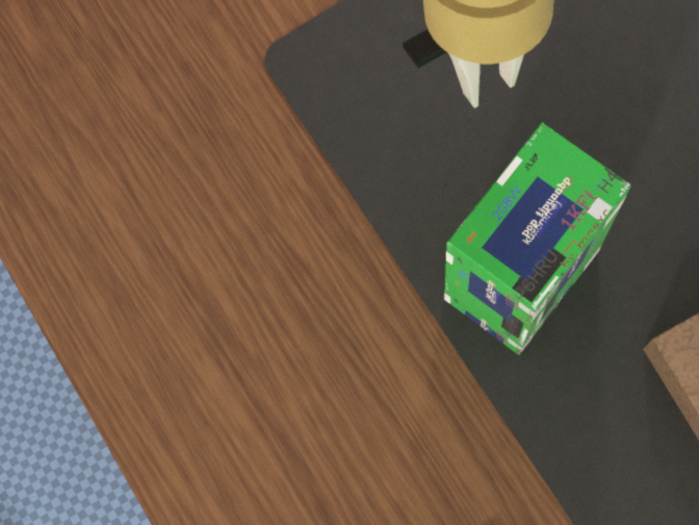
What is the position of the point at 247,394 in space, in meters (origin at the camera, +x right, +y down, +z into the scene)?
(-0.070, 0.090, 0.865)

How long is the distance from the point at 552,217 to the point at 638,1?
26.8 centimetres

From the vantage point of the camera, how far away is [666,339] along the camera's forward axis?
815 millimetres

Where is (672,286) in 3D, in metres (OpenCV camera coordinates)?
(0.221, 0.017, 0.863)

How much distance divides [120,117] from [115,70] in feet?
0.121

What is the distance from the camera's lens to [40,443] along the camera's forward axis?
1793mm

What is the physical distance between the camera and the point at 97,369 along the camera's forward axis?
2.875 ft

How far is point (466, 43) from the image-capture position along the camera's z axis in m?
0.669

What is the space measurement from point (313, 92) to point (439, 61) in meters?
0.094

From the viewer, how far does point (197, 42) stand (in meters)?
0.933

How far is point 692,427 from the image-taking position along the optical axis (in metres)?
0.835

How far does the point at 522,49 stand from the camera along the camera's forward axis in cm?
67.8

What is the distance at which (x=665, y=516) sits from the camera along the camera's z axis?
825mm

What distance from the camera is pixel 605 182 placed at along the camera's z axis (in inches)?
28.66

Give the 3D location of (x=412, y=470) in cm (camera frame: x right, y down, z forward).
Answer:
(4.2, 13.9, 84.5)
